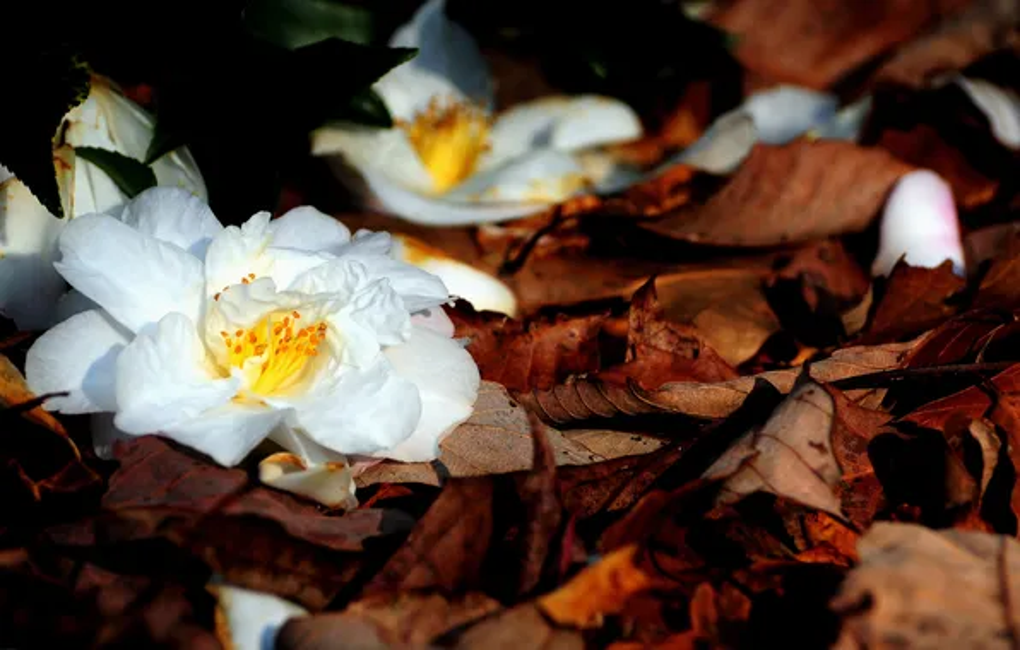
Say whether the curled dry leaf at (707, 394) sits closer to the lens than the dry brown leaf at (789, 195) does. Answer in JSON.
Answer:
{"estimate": true}
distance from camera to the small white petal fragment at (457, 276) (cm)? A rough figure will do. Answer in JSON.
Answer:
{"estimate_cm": 41}
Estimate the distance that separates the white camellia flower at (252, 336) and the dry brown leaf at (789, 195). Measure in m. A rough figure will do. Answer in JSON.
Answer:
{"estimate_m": 0.17}
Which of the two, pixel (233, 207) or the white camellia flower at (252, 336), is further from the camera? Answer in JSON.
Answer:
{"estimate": "pixel (233, 207)"}
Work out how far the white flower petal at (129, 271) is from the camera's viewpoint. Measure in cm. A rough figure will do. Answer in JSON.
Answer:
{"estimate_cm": 34}
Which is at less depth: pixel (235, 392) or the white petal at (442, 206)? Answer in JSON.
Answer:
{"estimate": "pixel (235, 392)"}
